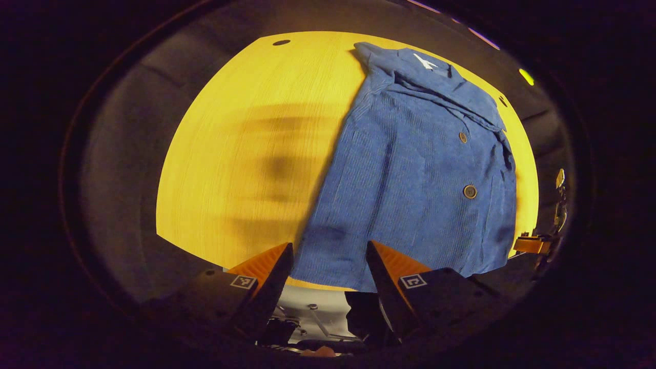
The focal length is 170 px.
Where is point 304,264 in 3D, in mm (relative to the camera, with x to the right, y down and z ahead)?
(-30, 108, 186)

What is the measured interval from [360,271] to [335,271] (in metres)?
0.032

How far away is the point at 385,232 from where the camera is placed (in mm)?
189

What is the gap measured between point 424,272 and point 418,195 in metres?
0.145

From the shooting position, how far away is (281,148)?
0.726 feet

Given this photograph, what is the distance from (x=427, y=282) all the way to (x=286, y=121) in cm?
26.8

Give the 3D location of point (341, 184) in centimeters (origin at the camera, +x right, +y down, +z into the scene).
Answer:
(1.6, -0.6, 19.8)

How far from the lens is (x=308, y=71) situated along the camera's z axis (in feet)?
0.811

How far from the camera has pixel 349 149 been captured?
0.670 feet

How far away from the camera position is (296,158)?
21.8cm

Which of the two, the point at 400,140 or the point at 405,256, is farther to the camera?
the point at 400,140

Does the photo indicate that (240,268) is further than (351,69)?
No

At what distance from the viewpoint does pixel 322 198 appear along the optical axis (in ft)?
0.648

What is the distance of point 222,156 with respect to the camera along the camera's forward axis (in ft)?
0.742

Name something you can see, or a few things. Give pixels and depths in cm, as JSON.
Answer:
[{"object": "blue shirt", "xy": [410, 169], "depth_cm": 20.0}, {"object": "wooden table", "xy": [246, 128], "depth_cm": 23.0}]

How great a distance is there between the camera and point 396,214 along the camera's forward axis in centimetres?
19.1

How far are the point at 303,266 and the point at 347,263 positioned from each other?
0.183ft
